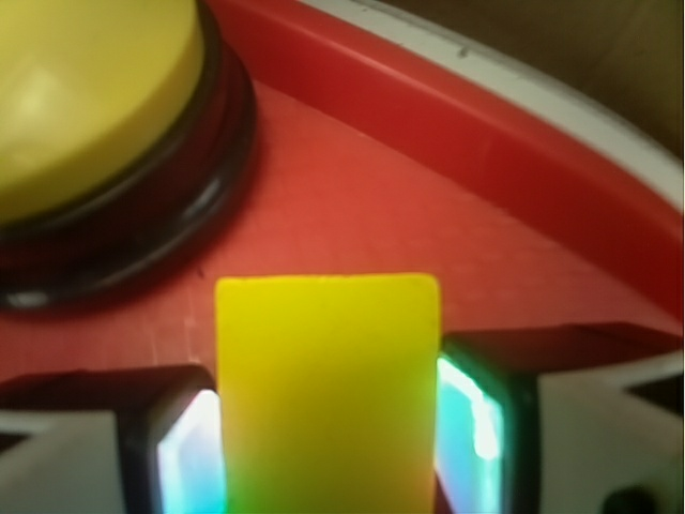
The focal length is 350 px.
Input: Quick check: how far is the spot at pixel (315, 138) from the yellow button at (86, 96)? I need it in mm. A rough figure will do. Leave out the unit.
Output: 56
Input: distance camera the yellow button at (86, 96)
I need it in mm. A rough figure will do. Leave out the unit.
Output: 54
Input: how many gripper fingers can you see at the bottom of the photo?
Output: there are two gripper fingers, one on each side.
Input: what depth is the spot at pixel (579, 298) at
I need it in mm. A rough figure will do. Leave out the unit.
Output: 85
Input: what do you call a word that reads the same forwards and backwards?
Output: it's called a palindrome.
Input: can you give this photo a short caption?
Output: a gripper closes in on a yellow block beside a domed yellow object with a black base.
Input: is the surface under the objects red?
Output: yes, the surface is red.
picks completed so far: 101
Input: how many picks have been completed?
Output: 101 picks
